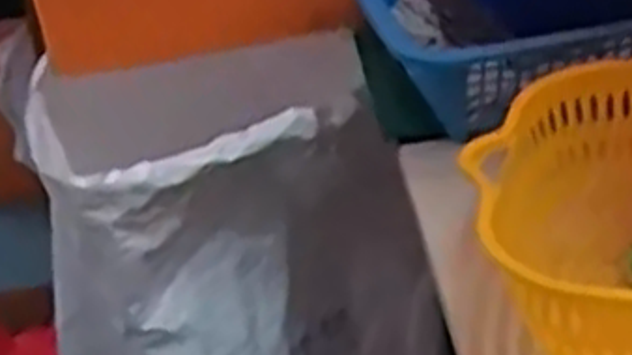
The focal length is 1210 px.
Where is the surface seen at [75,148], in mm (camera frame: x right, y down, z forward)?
(-164, -19, 846)

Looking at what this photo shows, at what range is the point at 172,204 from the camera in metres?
0.792

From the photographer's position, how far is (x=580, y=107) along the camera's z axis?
1.895 feet

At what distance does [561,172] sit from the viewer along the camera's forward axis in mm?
579

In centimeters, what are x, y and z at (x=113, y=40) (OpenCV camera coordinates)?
(-15.5, -10.5, 95.2)

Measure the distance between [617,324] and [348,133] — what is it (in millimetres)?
451

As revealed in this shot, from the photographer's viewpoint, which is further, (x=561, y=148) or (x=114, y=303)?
(x=114, y=303)

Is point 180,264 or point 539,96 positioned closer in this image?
point 539,96

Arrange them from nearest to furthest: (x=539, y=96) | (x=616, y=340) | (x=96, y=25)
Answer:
(x=616, y=340), (x=539, y=96), (x=96, y=25)

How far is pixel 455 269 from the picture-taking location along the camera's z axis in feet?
1.902

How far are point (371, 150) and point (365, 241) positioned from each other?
0.309 ft

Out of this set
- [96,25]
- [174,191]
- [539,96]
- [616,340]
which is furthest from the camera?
[96,25]

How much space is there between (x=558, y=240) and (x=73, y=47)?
1.596 feet

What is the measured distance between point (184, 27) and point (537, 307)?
1.934 feet

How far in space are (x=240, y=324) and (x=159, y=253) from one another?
3.83 inches

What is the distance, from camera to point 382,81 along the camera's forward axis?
801 millimetres

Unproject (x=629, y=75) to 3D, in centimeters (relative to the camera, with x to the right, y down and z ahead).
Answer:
(15.1, -4.9, 57.8)

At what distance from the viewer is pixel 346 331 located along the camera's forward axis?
100.0 cm

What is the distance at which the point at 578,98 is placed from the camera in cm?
57.5

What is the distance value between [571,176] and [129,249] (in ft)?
1.049

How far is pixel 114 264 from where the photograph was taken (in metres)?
0.790

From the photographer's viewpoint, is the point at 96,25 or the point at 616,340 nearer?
the point at 616,340

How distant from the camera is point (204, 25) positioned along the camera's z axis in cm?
98.8
